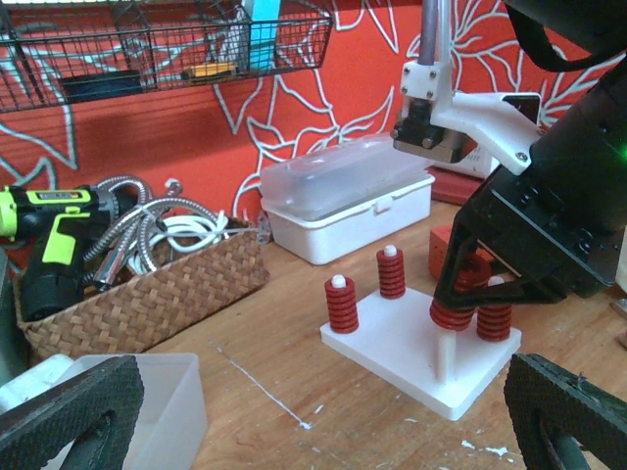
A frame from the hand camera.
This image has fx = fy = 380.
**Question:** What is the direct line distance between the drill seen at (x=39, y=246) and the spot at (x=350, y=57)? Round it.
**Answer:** 58 centimetres

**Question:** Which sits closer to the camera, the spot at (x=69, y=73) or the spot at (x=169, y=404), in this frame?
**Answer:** the spot at (x=169, y=404)

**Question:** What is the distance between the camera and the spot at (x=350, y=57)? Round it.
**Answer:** 70 centimetres

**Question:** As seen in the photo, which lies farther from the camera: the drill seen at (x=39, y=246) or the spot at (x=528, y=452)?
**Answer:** the drill seen at (x=39, y=246)

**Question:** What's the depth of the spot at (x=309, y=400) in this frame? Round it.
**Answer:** 34 centimetres

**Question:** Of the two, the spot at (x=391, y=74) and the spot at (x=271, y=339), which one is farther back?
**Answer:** the spot at (x=391, y=74)

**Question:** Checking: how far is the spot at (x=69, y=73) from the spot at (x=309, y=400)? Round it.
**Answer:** 50 centimetres

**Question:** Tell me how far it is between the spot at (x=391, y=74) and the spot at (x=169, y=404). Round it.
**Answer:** 72 centimetres

